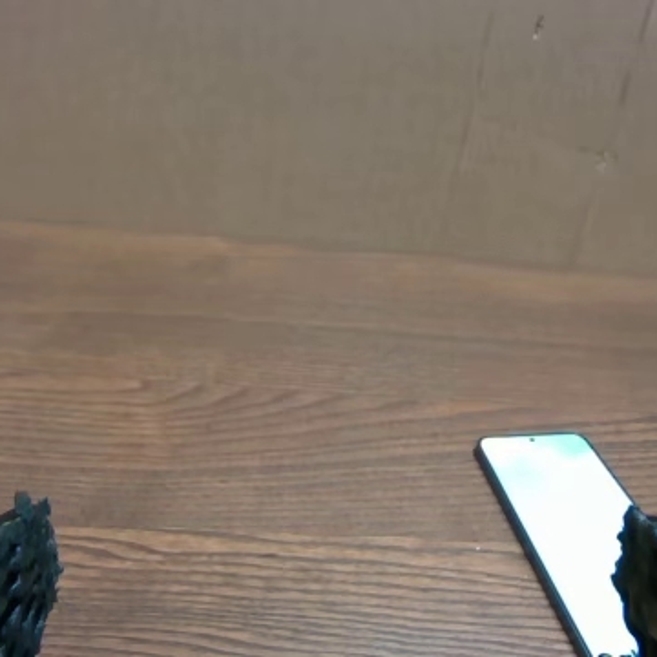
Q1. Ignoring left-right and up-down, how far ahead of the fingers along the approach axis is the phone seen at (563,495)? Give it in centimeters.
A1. 18.8 centimeters

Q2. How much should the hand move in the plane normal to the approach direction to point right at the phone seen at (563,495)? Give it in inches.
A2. right 4.9 inches and down 6.3 inches

